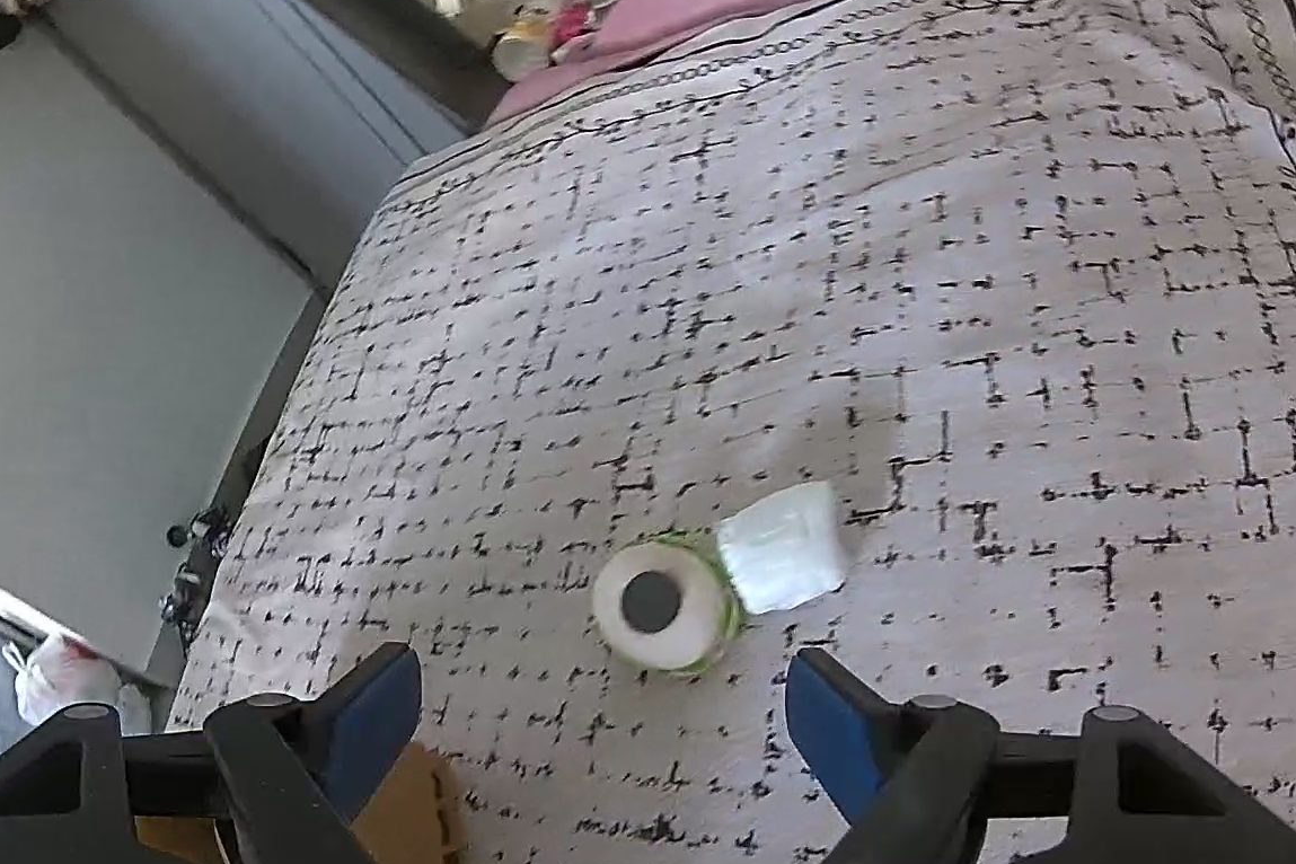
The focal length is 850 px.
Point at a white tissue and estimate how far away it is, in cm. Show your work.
Location: (778, 550)
Opposite edges: (728, 574), (836, 527)
Size in the image = √((836 − 728)² + (574 − 527)²) = 118 px
Real size ≈ 4.3 cm
Depth = focal length × real size / size in the image = 850 × 4.3 / 118 = 31.0 cm
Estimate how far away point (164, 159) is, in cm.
145.9
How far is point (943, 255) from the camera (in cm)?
34.7
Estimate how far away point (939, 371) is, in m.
0.321
